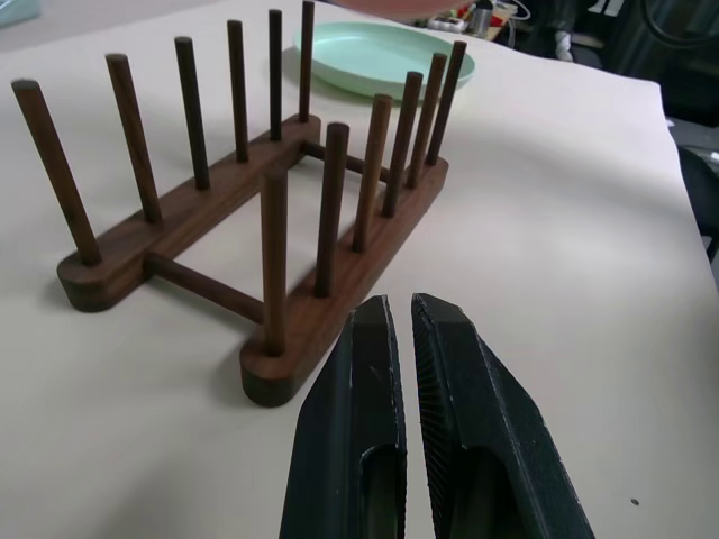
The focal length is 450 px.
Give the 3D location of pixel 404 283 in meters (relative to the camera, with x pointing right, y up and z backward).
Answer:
(0.023, -0.006, -0.236)

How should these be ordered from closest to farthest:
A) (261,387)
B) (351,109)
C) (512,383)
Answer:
(512,383) < (261,387) < (351,109)

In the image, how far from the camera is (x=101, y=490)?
142 mm

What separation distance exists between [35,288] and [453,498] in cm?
21.4

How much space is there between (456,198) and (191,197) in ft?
0.554

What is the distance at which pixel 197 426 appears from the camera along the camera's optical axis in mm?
164

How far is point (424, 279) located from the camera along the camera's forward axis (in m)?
0.240

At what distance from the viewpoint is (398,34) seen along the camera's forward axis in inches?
21.21

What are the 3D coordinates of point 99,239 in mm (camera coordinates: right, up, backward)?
(-124, 15, -210)

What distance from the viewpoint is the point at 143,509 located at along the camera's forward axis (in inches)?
5.51

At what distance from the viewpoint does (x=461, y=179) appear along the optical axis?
0.322 m

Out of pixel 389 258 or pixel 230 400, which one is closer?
pixel 230 400

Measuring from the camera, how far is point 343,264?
21.6 cm

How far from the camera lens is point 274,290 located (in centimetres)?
15.6

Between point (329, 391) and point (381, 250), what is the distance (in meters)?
0.164

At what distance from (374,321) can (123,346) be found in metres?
0.145

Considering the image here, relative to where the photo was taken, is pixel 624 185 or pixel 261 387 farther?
pixel 624 185

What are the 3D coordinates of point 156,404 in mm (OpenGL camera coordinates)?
(-77, -51, -167)

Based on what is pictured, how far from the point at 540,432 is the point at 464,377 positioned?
0.52 inches

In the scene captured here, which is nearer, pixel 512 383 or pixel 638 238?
pixel 512 383

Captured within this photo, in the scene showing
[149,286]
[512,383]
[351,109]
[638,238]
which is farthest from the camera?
[351,109]

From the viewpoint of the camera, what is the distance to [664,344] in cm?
22.4

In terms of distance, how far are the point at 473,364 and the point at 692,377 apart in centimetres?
20.0
